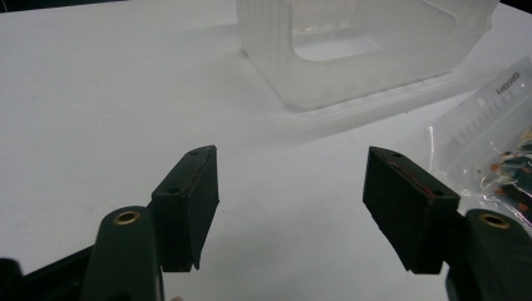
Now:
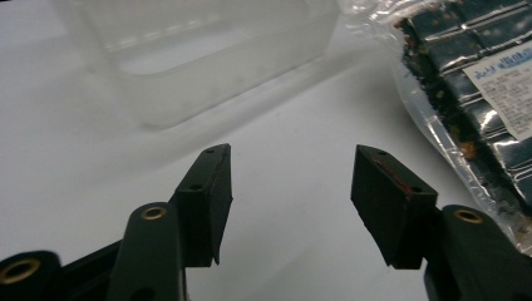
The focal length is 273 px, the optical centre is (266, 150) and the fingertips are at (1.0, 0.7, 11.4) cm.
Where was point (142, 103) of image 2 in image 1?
[298, 85]
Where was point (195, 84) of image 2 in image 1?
[342, 78]
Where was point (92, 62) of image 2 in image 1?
[246, 47]
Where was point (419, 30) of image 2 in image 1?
out of view
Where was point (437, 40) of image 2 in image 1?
out of view
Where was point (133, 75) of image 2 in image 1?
[301, 59]
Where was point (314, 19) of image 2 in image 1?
[455, 36]
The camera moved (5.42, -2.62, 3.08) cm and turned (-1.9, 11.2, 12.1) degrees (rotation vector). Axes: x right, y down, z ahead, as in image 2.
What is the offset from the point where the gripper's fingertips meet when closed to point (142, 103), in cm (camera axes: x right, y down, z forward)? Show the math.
Match in image 1: (298, 85)
Lens distortion: small
With the camera's turn undone = (298, 85) rotated by (1.9, -11.2, -12.1) degrees = (229, 76)
Shift in x = 229 - 142 = 87 px
Pixels from centre = 229 - 266 = -37 px
Depth = (focal length · move right - pixels from centre · move ahead) / shift = (273 · 5.42 - (-37) · 3.08) / 87 = (1479.66 - (-113.96)) / 87 = 1593.62 / 87 = 18.3 cm
Right of the camera = (x - centre x) · depth / focal length = (142 - 266) · 18.3 / 273 = -8.3 cm
Down from the camera = (y - centre y) · depth / focal length = (103 - 150) · 18.3 / 273 = -3.2 cm
From the fingertips = (right, down, depth) - fingertips = (-8.3, -3.2, 18.3) - (1.0, 0.7, 11.4) = (-9.3, -3.9, 6.9) cm
Would closing now pinch that exact spot? no
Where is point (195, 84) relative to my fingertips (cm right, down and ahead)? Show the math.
Match in image 1: (342, 78)
Lens distortion: small
With the camera's turn undone = (342, 78) rotated by (1.9, -11.2, -12.1) degrees = (270, 62)
Shift in x = 270 - 195 = 75 px
Pixels from centre = 270 - 266 = 4 px
Depth = (focal length · move right - pixels from centre · move ahead) / shift = (273 · 5.42 - 4 · 3.08) / 75 = (1479.66 - 12.32) / 75 = 1467.34 / 75 = 19.6 cm
Right of the camera = (x - centre x) · depth / focal length = (195 - 266) · 19.6 / 273 = -5.1 cm
Down from the camera = (y - centre y) · depth / focal length = (84 - 150) · 19.6 / 273 = -4.7 cm
From the fingertips = (right, down, depth) - fingertips = (-5.1, -4.7, 19.6) - (1.0, 0.7, 11.4) = (-6.1, -5.4, 8.2) cm
Would closing now pinch that exact spot? no
